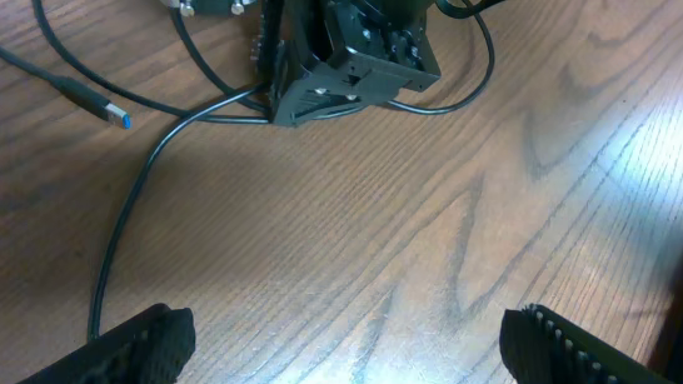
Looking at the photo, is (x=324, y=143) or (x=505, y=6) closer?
(x=324, y=143)

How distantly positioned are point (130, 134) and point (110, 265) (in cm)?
7.6

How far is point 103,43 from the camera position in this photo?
0.25 meters

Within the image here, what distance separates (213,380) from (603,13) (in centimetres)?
48.9

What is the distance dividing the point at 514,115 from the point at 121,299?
0.31m

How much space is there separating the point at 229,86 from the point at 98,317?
0.15 m

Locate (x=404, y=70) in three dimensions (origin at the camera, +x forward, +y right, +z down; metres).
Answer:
(0.189, 0.030, -0.057)

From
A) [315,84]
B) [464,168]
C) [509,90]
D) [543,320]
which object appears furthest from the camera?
[509,90]

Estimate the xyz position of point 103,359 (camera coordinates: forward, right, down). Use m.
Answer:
(0.068, -0.040, 0.028)

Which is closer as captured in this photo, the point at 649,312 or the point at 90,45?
the point at 90,45

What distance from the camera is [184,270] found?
0.23 meters

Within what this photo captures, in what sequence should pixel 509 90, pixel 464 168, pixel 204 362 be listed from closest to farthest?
pixel 204 362 < pixel 464 168 < pixel 509 90

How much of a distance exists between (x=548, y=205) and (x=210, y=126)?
26.0 centimetres

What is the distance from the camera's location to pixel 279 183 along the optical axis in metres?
0.26

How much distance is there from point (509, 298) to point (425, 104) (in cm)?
15.5

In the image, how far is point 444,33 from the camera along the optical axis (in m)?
0.34

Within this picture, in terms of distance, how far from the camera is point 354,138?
0.932ft

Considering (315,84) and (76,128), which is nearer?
(315,84)

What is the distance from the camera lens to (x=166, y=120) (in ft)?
0.82

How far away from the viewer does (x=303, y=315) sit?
0.791 ft

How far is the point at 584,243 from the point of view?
32.1 cm

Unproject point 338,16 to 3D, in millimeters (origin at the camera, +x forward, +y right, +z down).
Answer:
(171, -1, -74)

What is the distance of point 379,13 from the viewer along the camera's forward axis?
0.597 feet
